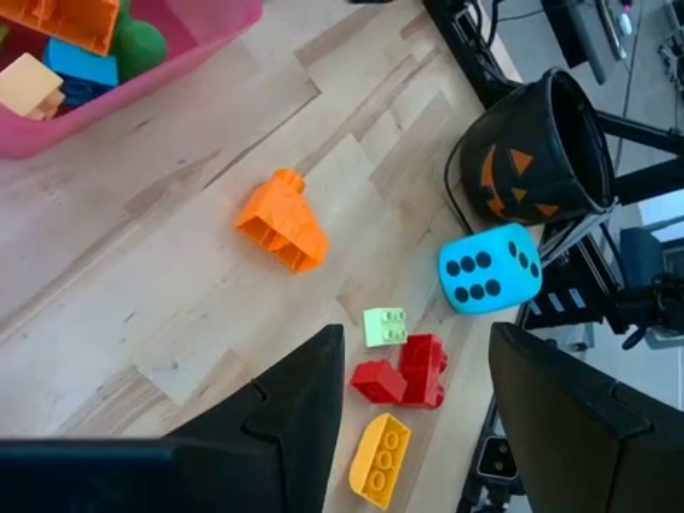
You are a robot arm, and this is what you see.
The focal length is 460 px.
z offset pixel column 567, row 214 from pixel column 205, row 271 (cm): 18
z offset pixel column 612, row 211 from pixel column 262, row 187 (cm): 30
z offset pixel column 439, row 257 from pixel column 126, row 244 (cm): 20
